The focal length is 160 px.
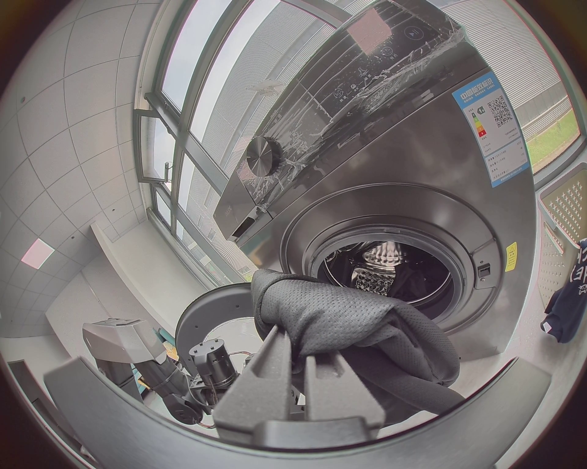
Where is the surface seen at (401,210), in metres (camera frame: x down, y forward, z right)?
(-0.031, 0.180, 0.139)

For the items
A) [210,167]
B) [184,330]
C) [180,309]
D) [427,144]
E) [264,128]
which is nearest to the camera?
[427,144]

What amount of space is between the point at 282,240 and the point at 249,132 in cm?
112.1

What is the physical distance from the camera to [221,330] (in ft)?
1.126

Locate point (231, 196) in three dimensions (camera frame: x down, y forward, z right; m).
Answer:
(-0.080, 0.321, -0.133)

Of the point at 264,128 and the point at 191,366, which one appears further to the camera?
the point at 191,366

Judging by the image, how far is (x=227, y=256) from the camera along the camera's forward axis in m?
2.529

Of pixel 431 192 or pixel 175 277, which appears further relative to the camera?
pixel 175 277

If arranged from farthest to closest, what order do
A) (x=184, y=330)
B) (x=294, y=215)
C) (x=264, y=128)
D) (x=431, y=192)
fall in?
(x=184, y=330) > (x=294, y=215) > (x=264, y=128) > (x=431, y=192)

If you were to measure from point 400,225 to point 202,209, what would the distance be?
2342 mm

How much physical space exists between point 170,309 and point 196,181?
2792 millimetres

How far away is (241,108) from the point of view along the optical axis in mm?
961

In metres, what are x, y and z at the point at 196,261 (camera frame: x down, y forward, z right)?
(0.647, 3.363, -2.309)

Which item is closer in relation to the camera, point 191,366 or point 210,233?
point 191,366

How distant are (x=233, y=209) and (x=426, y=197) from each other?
0.346 meters

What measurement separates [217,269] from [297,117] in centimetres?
343.0

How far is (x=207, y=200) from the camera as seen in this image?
181.4 centimetres

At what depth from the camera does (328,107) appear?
5.56 inches

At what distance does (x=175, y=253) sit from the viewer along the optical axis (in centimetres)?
316.6

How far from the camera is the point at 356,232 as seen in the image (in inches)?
9.15

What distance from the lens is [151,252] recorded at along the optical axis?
2.799m

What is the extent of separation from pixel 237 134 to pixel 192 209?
1610 millimetres

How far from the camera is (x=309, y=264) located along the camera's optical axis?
32.9cm
